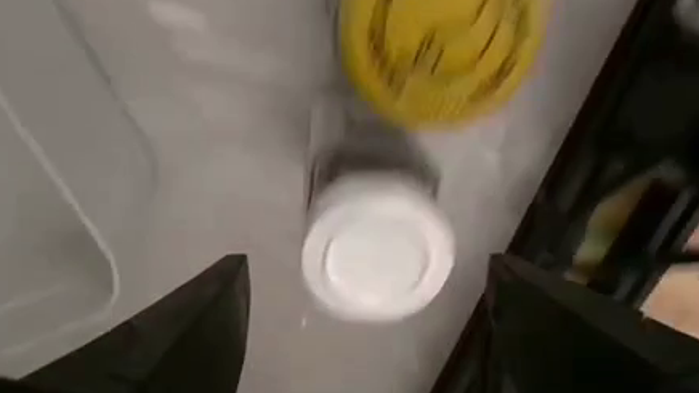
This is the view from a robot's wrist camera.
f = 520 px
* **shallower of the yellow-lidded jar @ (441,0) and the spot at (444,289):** yellow-lidded jar @ (441,0)
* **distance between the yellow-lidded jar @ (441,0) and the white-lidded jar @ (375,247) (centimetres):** 6.8
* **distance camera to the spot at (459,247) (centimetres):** 28.4
